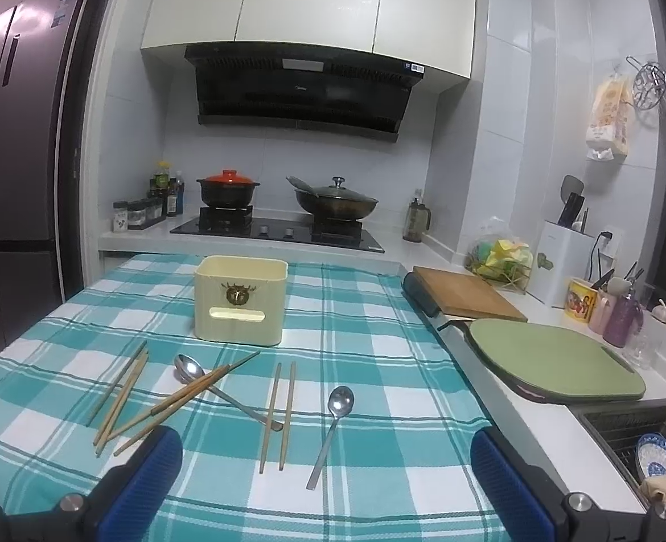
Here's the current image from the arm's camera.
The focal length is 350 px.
**Find a metal spoon and give the pixel.**
x=190, y=370

**In three-dimensional space, how far apart are the surface at x=613, y=354 and the surface at x=175, y=497?**
87.4 cm

**How far away from the viewer does the green board sit?**
50.8 cm

**Report the point-to-point distance between the teal checked tablecloth near x=377, y=505 and the surface at x=567, y=319.**
83.8 cm

**What's the distance from my viewpoint to the wooden board?**
77.8 cm

